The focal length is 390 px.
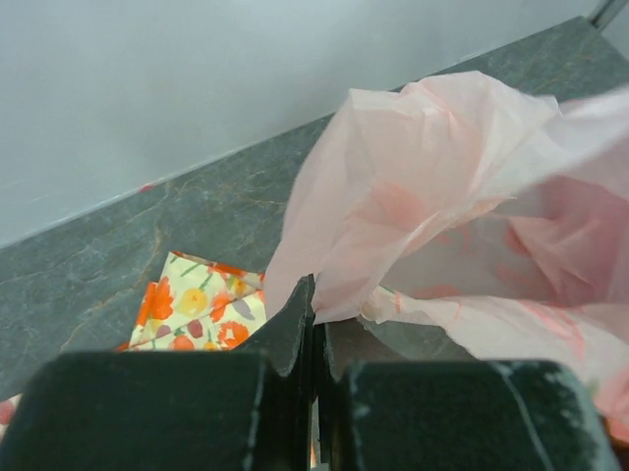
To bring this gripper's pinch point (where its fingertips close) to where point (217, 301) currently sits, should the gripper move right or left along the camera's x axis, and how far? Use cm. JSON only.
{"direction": "left", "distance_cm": 10.6}

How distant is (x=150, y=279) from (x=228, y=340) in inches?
5.13

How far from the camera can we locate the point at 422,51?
52.5 cm

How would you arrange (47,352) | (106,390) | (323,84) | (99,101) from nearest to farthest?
(106,390), (99,101), (47,352), (323,84)

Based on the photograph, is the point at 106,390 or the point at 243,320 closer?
the point at 106,390

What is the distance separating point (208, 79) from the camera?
0.40 meters

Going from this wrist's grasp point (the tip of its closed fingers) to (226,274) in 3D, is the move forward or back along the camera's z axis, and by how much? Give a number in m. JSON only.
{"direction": "forward", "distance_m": 0.262}

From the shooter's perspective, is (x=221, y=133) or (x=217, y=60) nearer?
(x=217, y=60)

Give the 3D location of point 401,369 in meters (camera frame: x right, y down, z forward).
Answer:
(0.007, 0.011, 0.033)

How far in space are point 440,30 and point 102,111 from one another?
1.388 feet

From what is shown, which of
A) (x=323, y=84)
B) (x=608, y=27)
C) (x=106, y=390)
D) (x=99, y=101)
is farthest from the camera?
(x=608, y=27)

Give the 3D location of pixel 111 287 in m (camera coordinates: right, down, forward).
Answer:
(-0.239, 0.059, 0.438)

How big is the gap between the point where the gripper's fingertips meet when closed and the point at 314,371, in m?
0.07

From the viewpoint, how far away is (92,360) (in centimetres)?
3.3

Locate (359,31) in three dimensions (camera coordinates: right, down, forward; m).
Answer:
(0.045, -0.235, 0.437)

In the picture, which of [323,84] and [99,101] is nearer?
[99,101]

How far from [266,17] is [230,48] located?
4.6 centimetres

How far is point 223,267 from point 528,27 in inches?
23.42

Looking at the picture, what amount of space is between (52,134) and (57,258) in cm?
15.8

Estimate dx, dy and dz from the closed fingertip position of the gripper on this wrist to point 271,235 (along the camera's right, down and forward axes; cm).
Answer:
(-5.7, -2.0, 32.2)

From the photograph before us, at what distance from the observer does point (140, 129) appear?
0.41 metres

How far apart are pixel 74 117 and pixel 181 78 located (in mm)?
105

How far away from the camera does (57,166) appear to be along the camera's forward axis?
1.298 ft

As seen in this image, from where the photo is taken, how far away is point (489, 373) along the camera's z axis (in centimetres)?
3.3

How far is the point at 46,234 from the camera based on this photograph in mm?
456

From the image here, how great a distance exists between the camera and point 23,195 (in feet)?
1.33

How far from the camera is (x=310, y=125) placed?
1.751 feet
